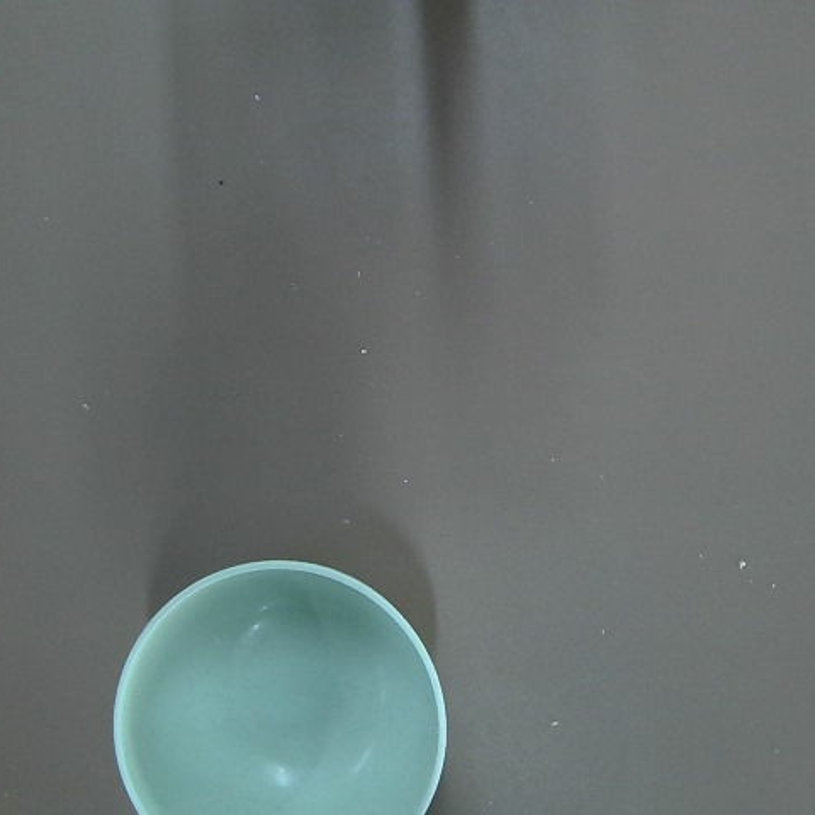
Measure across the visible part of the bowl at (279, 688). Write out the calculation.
Actual size ≈ 13.1 cm
Edges: (119, 687), (438, 687)
Size in the image = 438 - 119 = 319 px
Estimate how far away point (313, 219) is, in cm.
37.1
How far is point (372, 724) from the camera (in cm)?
36.0
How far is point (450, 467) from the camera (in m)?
0.370
